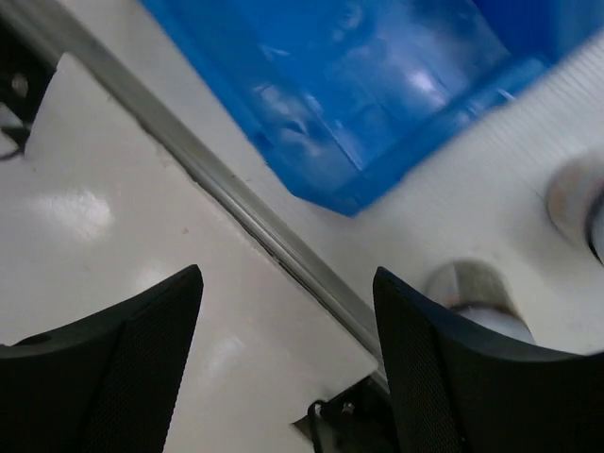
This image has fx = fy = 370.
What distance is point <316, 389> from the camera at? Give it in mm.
360 millimetres
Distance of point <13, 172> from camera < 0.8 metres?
yep
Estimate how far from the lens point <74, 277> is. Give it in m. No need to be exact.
0.42 metres
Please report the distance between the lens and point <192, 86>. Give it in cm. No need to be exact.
31 centimetres
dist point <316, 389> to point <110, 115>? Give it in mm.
325 millimetres
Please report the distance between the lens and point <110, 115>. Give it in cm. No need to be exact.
34 centimetres
